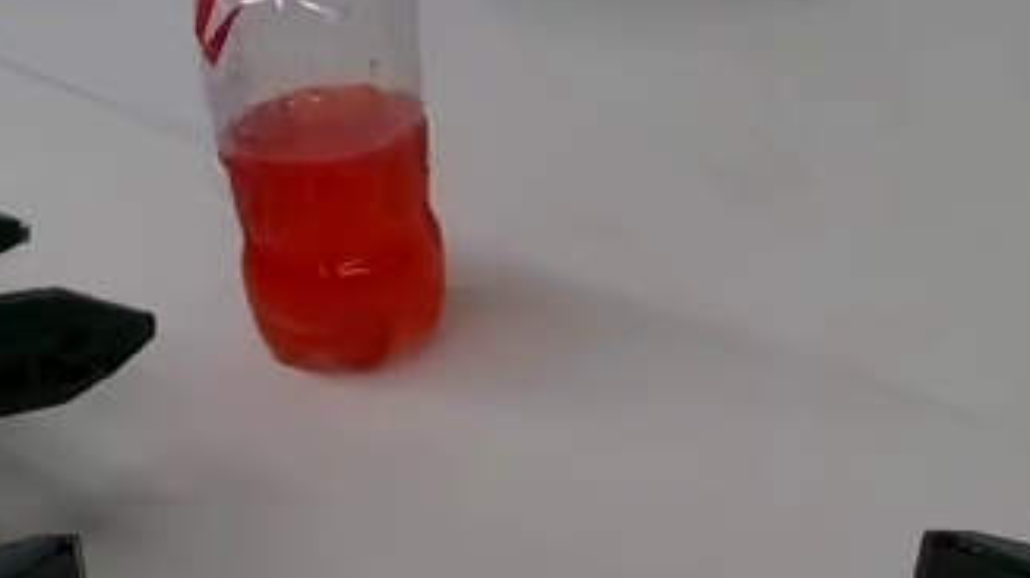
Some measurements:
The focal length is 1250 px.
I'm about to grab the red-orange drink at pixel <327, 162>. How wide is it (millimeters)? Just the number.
51
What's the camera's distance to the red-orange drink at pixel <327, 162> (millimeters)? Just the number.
325
